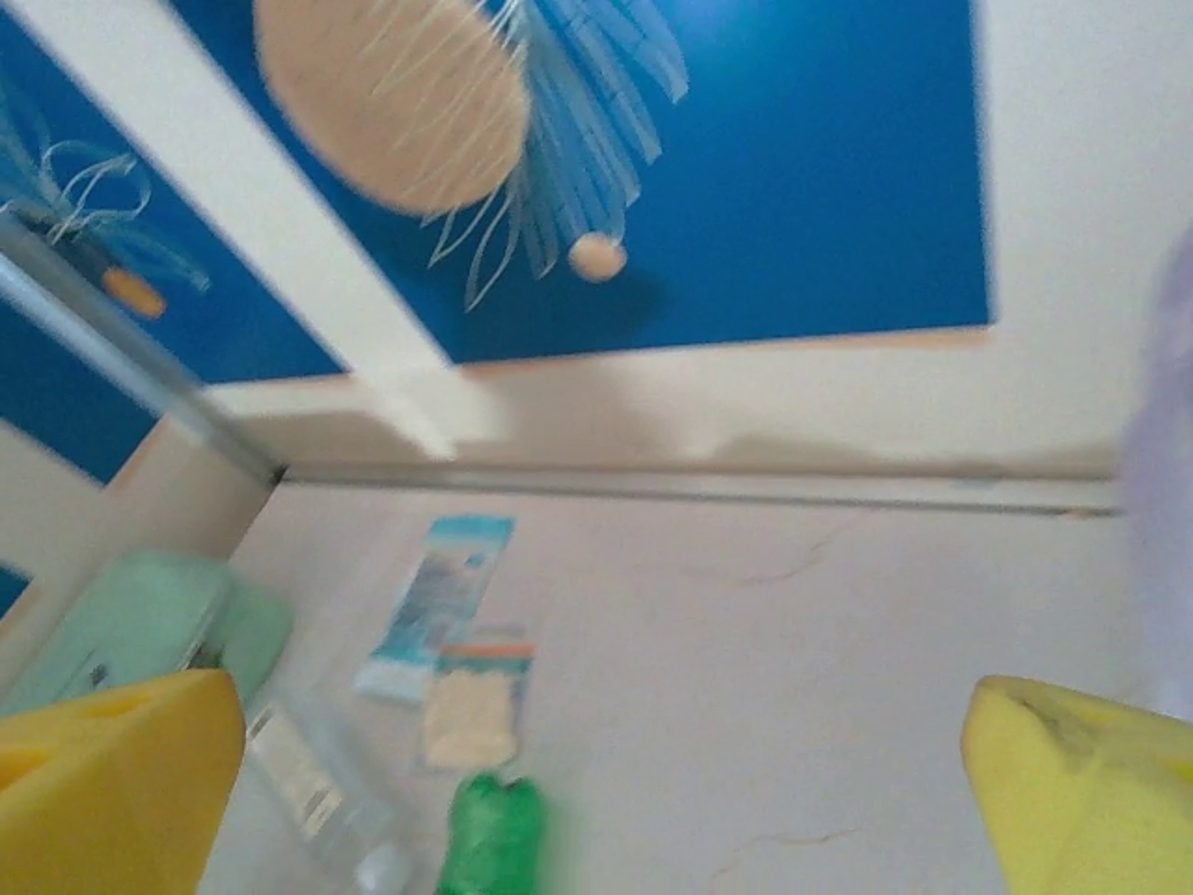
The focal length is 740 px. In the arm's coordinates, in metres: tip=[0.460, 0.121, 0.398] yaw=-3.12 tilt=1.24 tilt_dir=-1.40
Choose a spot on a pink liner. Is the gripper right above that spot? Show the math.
Pink liner: at (1165, 524)
Where the gripper would land: below the image
Gap right in the image ≈ 0.107 m
Gap up in the image ≈ 0.069 m
Image right, in the arm's axes = (cos(yaw), sin(yaw)) = (cos(-3.12), sin(-3.12)) = (-1.000, -0.022)
Image up, in the arm's axes = (-sin(yaw), cos(yaw)) = (0.022, -1.000)
Move = gap right · image right + gap up · image up = 0.107 · (-1.000, -0.022) + 0.069 · (0.022, -1.000) = (-0.105, -0.071) m
Goal = tip + move = (0.460, 0.121) + (-0.105, -0.071) = (0.355, 0.050) m
Length of the move = √((-0.105)² + (-0.071)²) = 0.127 m
Lined up (within 0.02 m)? 0.127 ≥ 0.02, so no
